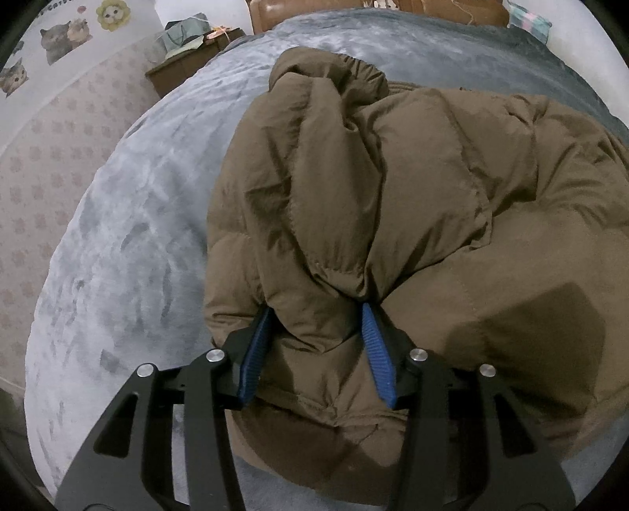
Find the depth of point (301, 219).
Around 103 millimeters.
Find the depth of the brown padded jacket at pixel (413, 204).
Around 104 millimeters.
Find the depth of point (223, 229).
Around 118 millimeters.
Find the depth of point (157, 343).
Around 159 millimeters.
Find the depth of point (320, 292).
Around 104 millimeters.
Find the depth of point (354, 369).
Around 99 millimeters.
